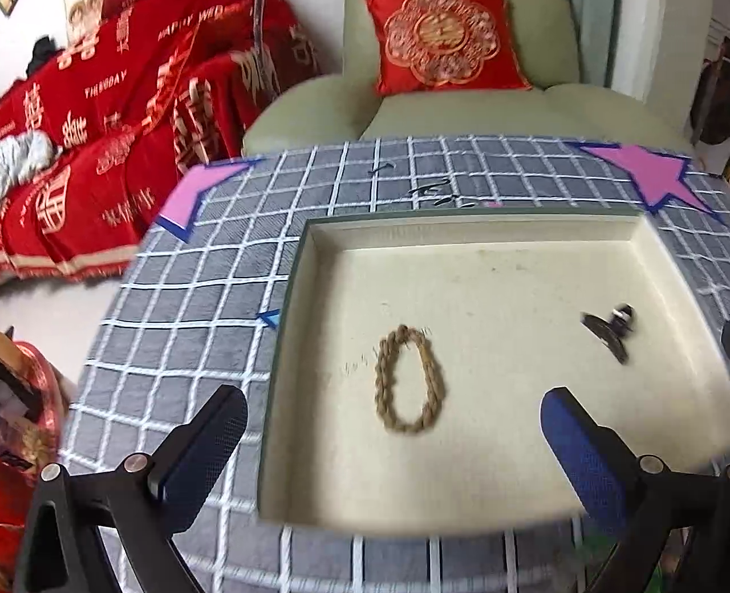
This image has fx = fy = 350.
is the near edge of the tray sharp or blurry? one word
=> Blurry
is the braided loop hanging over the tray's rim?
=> No, it's lying flat inside, clear of the rim.
How far apart, point to point, are the cream tray at (x=297, y=354) and the spot at (x=608, y=334)?
=> 20.2 cm
Which is at less depth: the spot at (x=608, y=334) or the grey checked cloth at (x=189, y=308)?
=> the spot at (x=608, y=334)
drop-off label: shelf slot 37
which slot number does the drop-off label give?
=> The label gives slot 37.
Work out how far the grey checked cloth at (x=189, y=308) is from the spot at (x=130, y=338).
=> 6.5 cm
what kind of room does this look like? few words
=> a home living room
